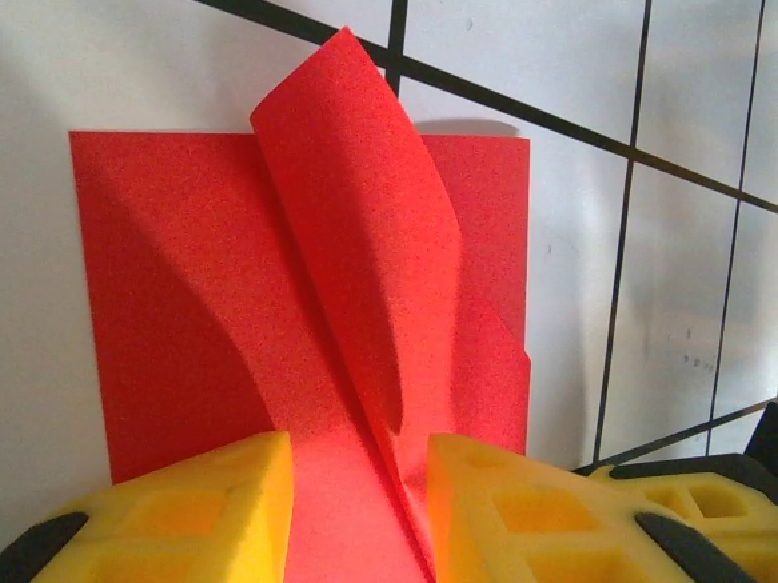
On the wrist camera, does the arm need to shift up or down to be pointed dead at the red paper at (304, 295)? up
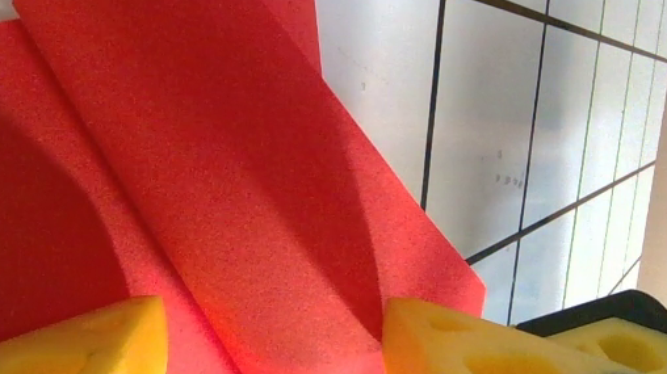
On the wrist camera, does the arm need to shift up or down to be pointed dead at the red paper at (32, 183)? up
